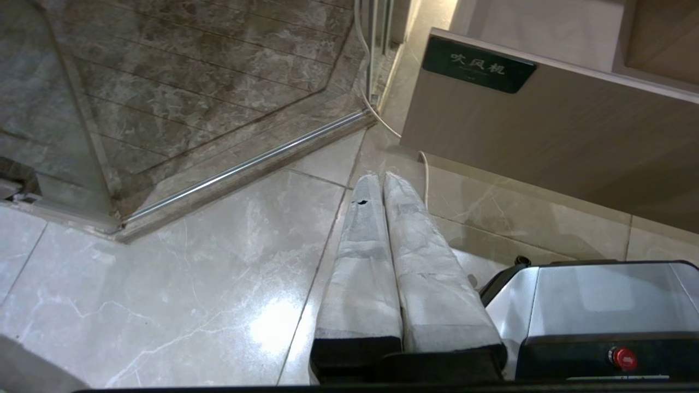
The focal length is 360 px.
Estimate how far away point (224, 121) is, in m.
0.73
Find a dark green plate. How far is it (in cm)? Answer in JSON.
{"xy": [478, 65], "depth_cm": 31.7}
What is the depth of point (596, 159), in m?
0.40
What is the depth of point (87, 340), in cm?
63.8
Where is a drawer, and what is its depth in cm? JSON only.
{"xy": [546, 131], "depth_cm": 38.0}
